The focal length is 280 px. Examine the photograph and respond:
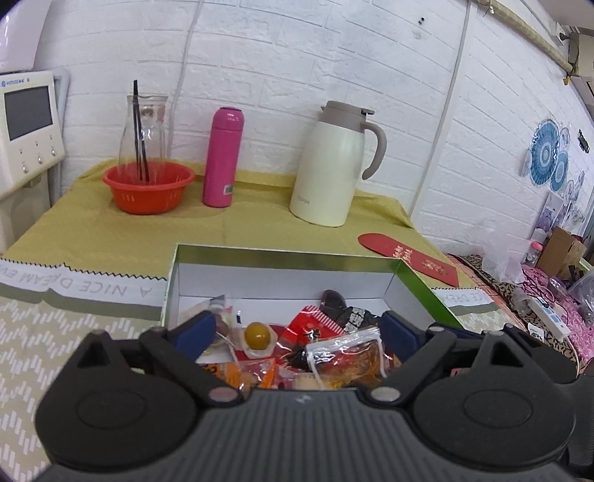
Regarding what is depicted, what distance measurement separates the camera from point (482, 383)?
0.055 meters

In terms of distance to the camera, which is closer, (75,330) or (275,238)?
(75,330)

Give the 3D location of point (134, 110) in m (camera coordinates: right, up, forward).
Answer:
(-0.283, 0.225, 0.350)

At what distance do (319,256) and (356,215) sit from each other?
1.334 ft

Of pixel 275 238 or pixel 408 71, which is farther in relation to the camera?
pixel 408 71

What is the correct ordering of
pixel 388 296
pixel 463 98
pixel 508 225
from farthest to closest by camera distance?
pixel 508 225, pixel 463 98, pixel 388 296

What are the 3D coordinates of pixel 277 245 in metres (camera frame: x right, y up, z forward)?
(-0.047, 0.002, 0.458)

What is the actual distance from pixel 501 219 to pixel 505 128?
374 mm

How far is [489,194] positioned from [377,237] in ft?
1.931

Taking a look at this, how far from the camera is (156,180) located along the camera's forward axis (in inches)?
17.67

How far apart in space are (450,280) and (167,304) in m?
0.494

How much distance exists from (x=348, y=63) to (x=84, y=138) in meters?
0.633

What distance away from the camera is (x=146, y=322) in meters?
0.240

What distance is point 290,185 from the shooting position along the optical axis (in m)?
0.632

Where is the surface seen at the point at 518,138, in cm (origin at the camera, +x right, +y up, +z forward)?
(78.6, 40.3, 74.1)

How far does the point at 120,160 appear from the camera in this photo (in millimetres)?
396

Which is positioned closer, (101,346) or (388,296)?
(101,346)

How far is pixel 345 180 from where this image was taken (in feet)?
1.781

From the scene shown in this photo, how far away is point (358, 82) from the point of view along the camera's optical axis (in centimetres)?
55.5

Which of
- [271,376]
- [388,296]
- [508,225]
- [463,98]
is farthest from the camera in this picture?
[508,225]

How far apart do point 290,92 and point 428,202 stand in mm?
513

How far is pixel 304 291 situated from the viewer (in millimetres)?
330

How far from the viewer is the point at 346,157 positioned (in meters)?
0.523
